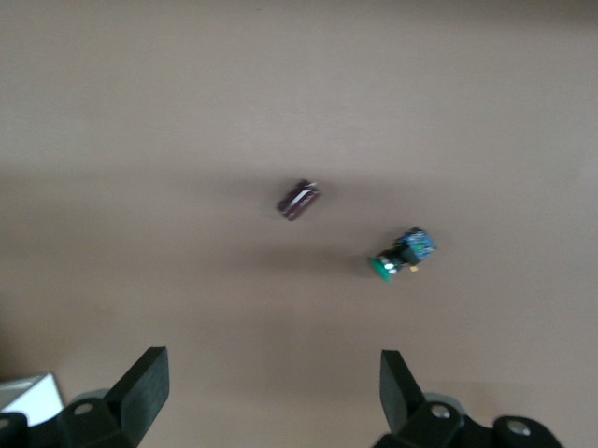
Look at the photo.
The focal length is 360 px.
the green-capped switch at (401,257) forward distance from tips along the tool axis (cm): 30.0
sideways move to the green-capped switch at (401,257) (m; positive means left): -0.142
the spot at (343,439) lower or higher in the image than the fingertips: lower
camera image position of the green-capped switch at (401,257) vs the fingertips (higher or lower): higher
